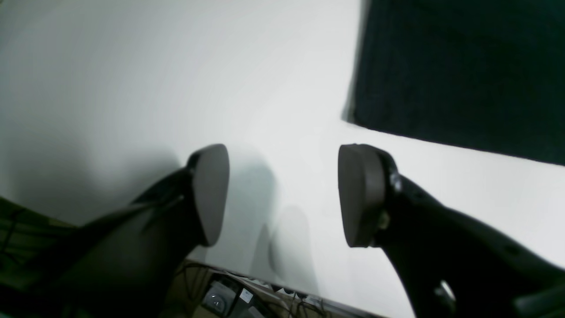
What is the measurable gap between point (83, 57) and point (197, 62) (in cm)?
11.7

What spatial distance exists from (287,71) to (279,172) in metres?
0.087

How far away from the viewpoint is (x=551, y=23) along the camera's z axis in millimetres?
200

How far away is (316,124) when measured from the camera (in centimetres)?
18.3

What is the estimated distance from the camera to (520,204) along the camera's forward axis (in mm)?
163

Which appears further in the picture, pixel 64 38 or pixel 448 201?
pixel 64 38

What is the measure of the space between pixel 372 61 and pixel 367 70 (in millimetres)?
11

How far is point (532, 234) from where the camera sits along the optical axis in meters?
0.157

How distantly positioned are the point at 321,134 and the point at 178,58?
0.147m

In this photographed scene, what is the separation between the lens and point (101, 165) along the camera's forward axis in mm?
188

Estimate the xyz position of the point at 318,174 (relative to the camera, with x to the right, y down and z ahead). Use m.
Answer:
(0.022, 0.009, 0.173)

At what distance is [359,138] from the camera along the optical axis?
184 millimetres

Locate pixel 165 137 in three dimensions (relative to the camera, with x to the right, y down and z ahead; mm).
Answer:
(-97, -19, 190)

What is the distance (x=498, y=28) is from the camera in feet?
0.681

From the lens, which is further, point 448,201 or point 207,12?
point 207,12

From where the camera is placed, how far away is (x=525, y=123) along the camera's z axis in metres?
0.181

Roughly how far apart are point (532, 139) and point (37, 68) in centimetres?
43.6

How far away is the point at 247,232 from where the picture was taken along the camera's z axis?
0.539 ft

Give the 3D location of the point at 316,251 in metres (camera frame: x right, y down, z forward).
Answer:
(0.019, 0.059, 0.158)

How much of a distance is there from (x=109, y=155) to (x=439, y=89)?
273 mm

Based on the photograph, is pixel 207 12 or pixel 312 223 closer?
pixel 312 223
